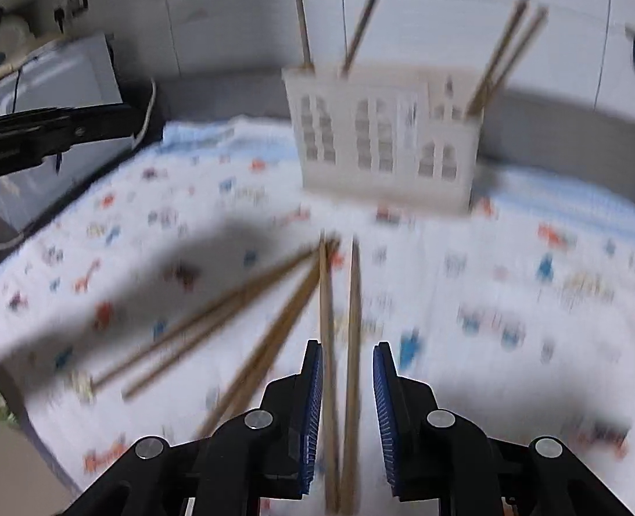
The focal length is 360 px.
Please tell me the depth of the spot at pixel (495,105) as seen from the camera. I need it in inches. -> 14.1in
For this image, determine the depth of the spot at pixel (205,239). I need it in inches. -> 14.4in
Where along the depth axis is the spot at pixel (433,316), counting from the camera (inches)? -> 10.2in
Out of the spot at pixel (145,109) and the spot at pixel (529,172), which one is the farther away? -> the spot at pixel (145,109)
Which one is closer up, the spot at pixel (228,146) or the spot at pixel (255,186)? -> the spot at pixel (255,186)
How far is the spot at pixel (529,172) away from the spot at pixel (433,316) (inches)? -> 10.4in
